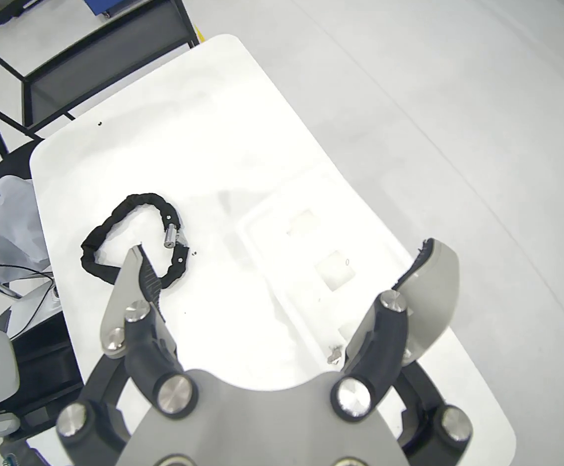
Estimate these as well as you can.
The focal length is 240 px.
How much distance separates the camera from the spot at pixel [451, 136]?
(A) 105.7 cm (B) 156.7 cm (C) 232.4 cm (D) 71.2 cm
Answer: (A) 105.7 cm
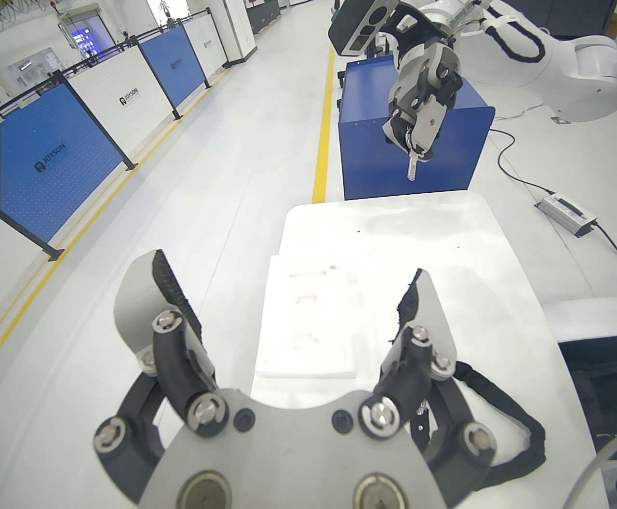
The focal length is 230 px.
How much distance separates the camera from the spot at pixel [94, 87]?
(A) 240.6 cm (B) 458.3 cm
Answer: (A) 240.6 cm
